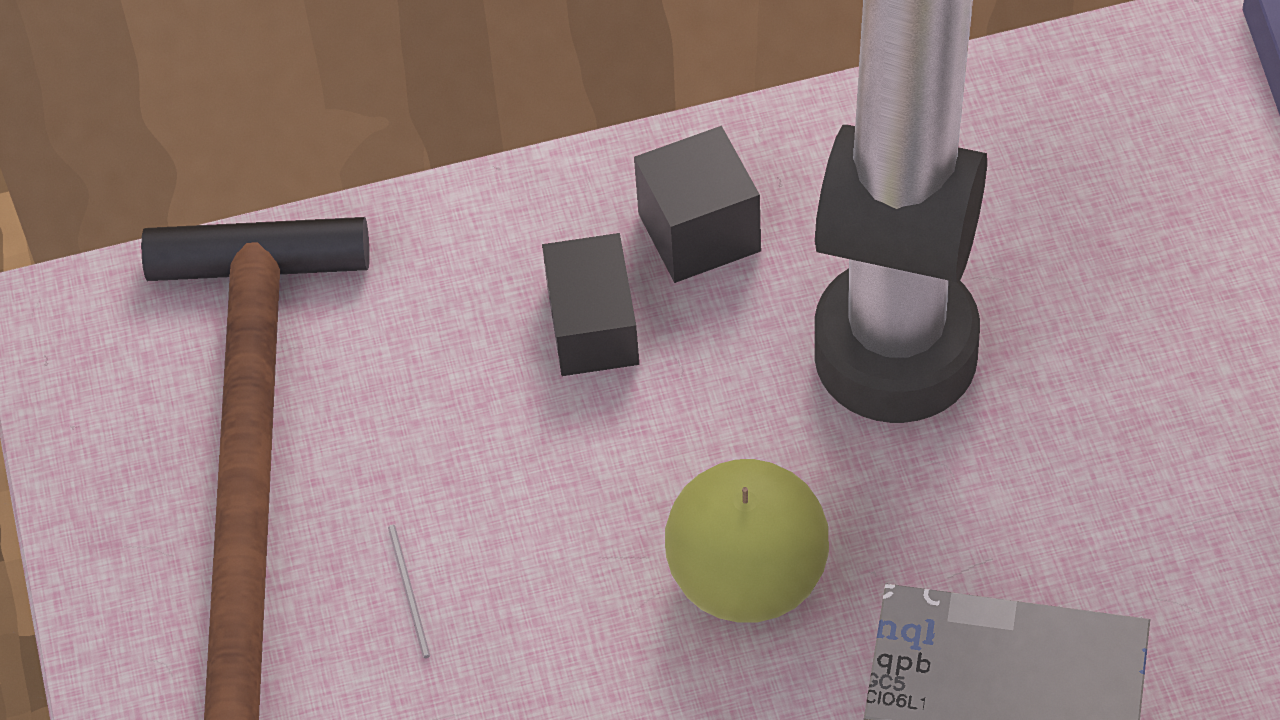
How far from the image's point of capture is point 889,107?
132.2cm

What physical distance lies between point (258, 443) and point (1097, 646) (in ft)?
1.348

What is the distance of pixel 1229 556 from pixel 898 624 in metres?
0.192

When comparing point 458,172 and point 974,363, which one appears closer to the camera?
point 974,363

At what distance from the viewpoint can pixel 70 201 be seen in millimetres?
2072

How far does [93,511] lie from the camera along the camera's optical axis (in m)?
1.470

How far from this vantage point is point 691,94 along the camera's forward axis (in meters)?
2.154

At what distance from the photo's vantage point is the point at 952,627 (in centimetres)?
132.3

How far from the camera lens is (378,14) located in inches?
78.82

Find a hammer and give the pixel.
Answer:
(247, 415)

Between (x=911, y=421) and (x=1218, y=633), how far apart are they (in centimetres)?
17.7

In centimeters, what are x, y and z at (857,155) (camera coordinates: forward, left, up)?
(136.3, -9.6, 9.0)

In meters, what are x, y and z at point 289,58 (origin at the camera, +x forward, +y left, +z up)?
(2.014, 0.229, 0.197)

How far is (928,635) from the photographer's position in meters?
1.321

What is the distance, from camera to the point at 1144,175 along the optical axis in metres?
1.552

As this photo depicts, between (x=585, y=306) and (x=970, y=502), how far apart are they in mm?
206

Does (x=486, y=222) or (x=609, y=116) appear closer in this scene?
(x=486, y=222)

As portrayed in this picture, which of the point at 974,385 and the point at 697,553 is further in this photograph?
the point at 974,385
